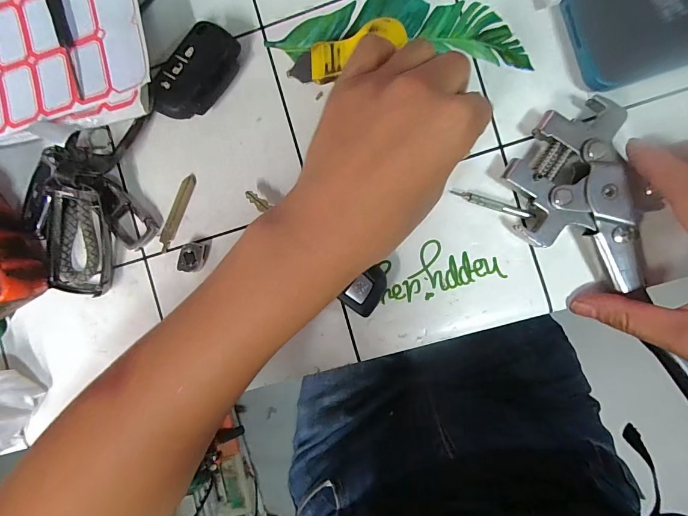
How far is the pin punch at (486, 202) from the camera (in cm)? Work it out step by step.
Endpoints: (451, 189), (533, 216)
Real span ≈ 5.2 cm
Apparent span = √((533 - 451)² + (216 - 189)²) = 86 px
Focal length ≈ 360 px
Distance = focal length × real span / apparent span = 360 × 5.2 / 86 = 21.8 cm
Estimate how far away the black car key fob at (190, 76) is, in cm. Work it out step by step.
Endpoints: (229, 32), (160, 113)
Real span ≈ 6.7 cm
Apparent span = √((229 - 160)² + (113 - 32)²) = 106 px
Distance = focal length × real span / apparent span = 360 × 6.7 / 106 = 22.8 cm
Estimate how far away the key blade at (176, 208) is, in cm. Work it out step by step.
Endpoints: (194, 174), (162, 252)
Real span ≈ 5.6 cm
Apparent span = √((194 - 162)² + (252 - 174)²) = 84 px
Distance = focal length × real span / apparent span = 360 × 5.6 / 84 = 24.0 cm
